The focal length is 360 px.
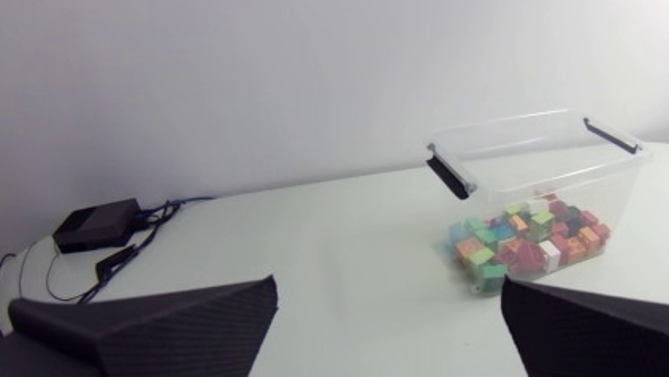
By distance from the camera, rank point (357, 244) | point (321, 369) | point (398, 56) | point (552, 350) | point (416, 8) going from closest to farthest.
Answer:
point (552, 350)
point (321, 369)
point (357, 244)
point (416, 8)
point (398, 56)

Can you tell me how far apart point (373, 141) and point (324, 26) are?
10.31 inches

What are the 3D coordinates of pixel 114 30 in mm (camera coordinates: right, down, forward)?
(-486, -334, 617)

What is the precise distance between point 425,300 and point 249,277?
0.895 feet

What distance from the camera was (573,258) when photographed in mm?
417

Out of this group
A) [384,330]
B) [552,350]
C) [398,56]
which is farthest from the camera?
[398,56]

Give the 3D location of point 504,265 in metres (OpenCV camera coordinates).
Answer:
(0.201, 0.092, 0.386)

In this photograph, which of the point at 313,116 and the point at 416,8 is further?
the point at 313,116

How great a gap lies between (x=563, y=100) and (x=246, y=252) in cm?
75.5

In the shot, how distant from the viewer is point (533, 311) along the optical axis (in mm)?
78

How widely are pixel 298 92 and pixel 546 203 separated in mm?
513

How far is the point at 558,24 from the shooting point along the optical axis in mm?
609

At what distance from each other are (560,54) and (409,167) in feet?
1.429

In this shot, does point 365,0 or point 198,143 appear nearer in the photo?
point 365,0

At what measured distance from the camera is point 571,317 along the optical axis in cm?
6.1

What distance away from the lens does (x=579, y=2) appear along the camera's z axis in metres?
0.578

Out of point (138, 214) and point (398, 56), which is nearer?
point (398, 56)

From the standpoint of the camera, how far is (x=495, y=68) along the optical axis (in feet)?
2.187

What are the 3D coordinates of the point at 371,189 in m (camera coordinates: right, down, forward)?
(0.075, 0.002, 0.720)

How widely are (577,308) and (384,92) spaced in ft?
2.228

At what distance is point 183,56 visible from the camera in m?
0.655

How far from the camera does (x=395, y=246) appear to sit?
553 millimetres

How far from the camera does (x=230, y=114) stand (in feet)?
2.359
